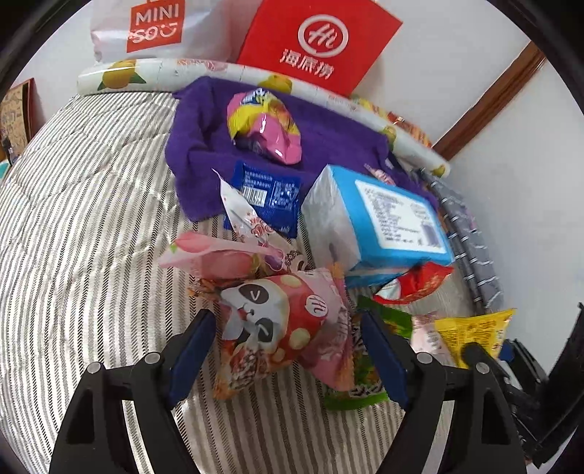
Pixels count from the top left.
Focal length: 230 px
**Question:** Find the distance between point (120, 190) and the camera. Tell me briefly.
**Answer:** Roughly 14.6 cm from the viewpoint.

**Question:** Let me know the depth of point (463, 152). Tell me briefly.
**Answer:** Looks like 53.9 cm.

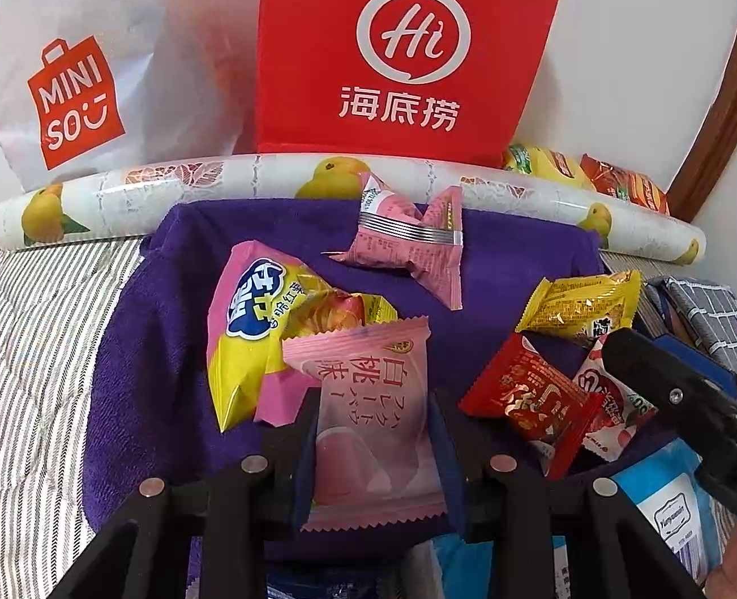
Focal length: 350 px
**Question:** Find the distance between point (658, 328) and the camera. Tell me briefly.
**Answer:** Roughly 26.1 cm from the viewpoint.

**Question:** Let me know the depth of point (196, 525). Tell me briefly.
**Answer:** Looks like 6.0 cm.

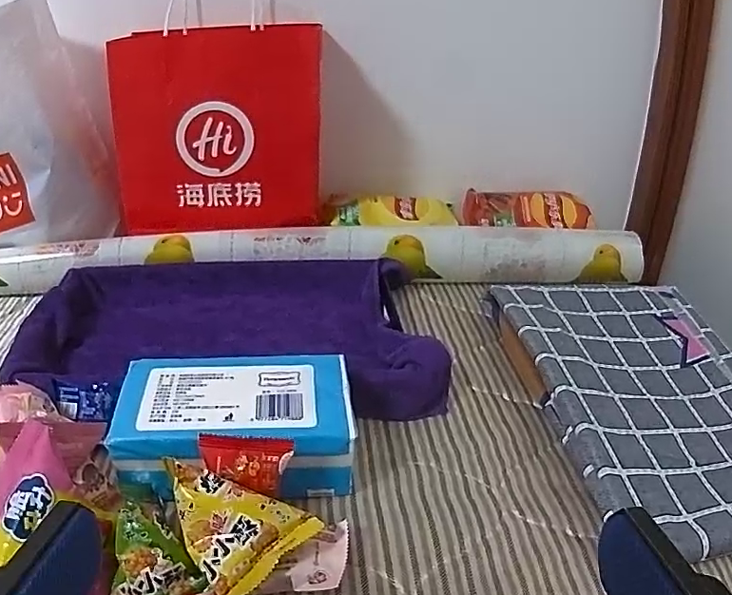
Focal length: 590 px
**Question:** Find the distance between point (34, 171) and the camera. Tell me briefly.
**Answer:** Roughly 55.7 cm from the viewpoint.

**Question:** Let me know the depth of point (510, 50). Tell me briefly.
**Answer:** Looks like 68.9 cm.

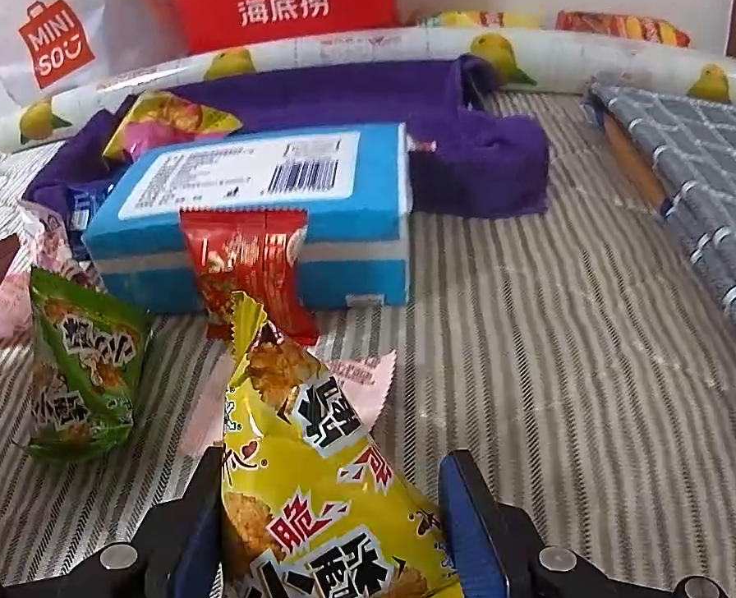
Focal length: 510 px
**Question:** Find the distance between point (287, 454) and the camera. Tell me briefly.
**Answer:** Roughly 9.1 cm from the viewpoint.

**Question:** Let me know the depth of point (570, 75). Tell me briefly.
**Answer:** Looks like 42.9 cm.

